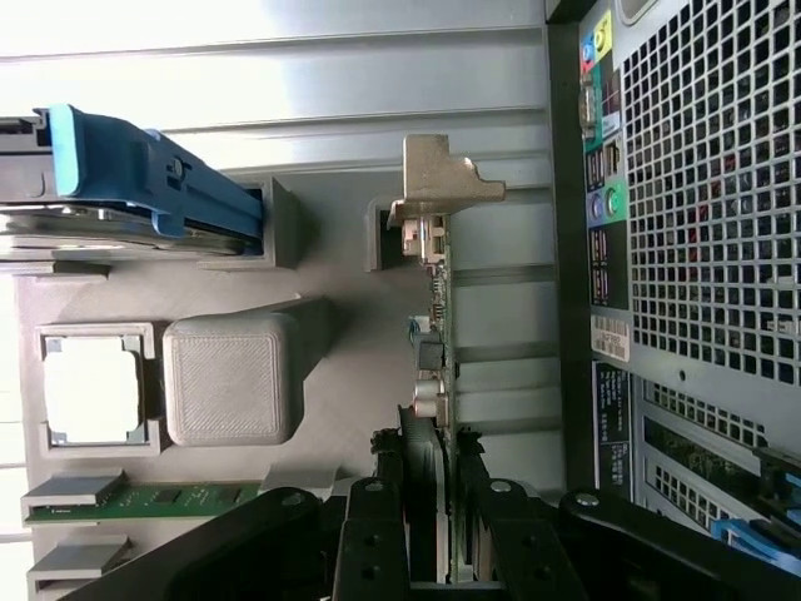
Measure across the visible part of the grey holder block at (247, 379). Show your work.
True span ≈ 3.0 cm
Endpoints: (247, 311), (247, 445)
Span in the image = 445 - 311 = 134 px
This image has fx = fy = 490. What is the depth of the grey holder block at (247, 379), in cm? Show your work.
Distance = focal length × true span / span in the image = 490 × 3.0 / 134 = 11.0 cm
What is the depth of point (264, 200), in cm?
20.5
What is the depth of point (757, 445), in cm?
13.4
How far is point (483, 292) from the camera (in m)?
0.253
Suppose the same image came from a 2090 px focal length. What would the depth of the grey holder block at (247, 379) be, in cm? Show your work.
Distance = focal length × true span / span in the image = 2090 × 3.0 / 134 = 46.8 cm
